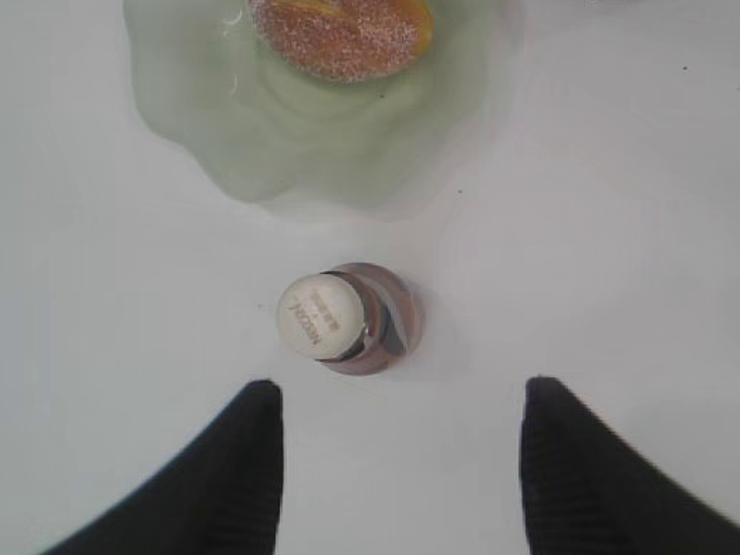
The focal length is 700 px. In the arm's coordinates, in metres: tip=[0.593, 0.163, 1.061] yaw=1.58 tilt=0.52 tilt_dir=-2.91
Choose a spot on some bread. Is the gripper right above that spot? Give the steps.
Bread: pixel (338, 16)
Spot straight below the gripper: (456, 365)
Offset right in the image: about -0.060 m
Offset up in the image: about 0.190 m
Image right, in the arm's axes = (cos(yaw), sin(yaw)) = (cos(1.58), sin(1.58)) = (-0.009, 1.000)
Image up, in the arm's axes = (-sin(yaw), cos(yaw)) = (-1.000, -0.009)
Move = offset right * image right + offset up * image up = -0.060 * (-0.009, 1.000) + 0.190 * (-1.000, -0.009) = (-0.189, -0.062) m
Target = tip + move = (0.593, 0.163) + (-0.189, -0.062) = (0.404, 0.101) m
Length of the move = sqrt((-0.189)^2 + (-0.062)^2) = 0.199 m
Lined up (within 0.02 m)? 0.199 >= 0.02, so no
